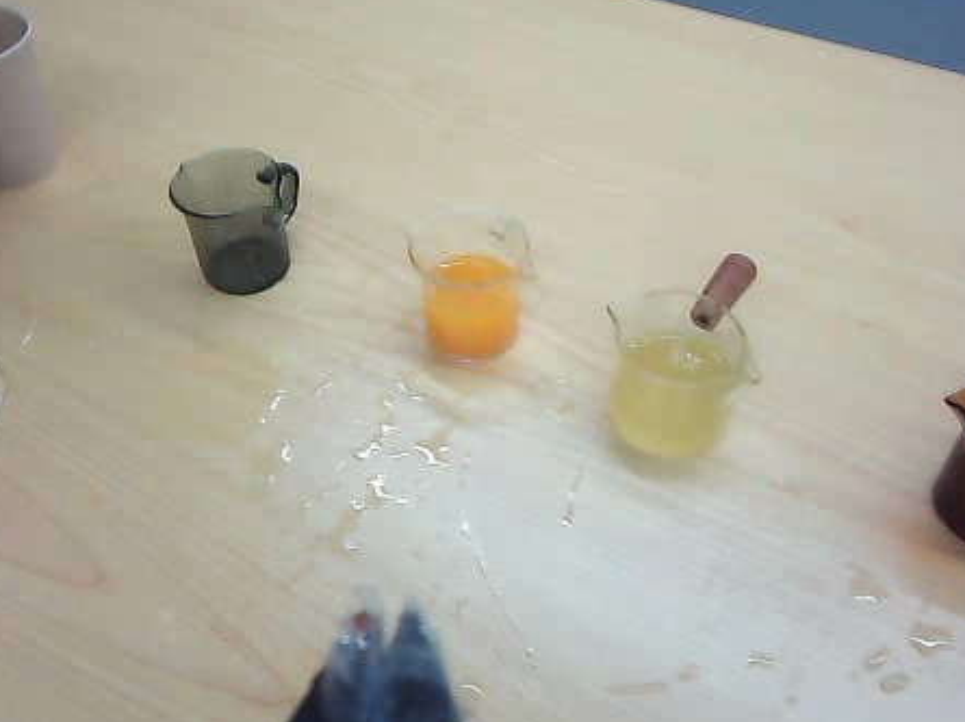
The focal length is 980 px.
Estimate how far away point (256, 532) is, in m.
0.442
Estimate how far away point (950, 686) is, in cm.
38.9
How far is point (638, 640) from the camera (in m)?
0.404
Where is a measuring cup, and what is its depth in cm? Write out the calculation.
Position in the image: (679, 369)
Endpoints: (682, 291), (685, 455)
Size in pixels = sqrt((685 - 682)^2 + (455 - 291)^2) = 164 px
Physical size ≈ 8.2 cm
Distance from the camera = focal length * physical size / size in pixels = 980 * 8.2 / 164 = 49.0 cm
